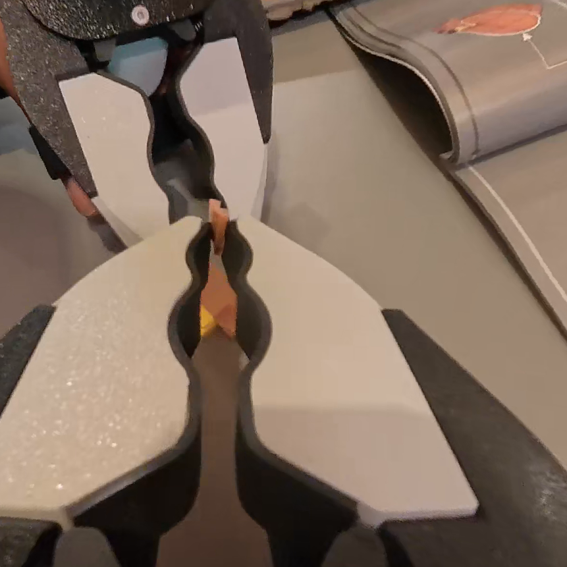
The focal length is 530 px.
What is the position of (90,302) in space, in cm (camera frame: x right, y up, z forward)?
(-3.5, -0.3, 9.3)

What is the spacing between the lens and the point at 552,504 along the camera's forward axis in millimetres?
71

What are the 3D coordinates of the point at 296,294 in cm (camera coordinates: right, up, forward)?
(0.2, -0.2, 10.1)

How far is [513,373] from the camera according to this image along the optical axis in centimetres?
18.5

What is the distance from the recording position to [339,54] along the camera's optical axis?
283 mm

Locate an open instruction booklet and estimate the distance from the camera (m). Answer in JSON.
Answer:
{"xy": [546, 41], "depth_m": 0.206}

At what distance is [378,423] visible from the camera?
78 mm

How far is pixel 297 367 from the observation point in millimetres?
85

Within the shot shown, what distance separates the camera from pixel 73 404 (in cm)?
7.4

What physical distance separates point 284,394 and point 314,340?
0.014 meters

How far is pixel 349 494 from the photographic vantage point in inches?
2.68

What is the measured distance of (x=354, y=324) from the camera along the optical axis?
0.095 metres
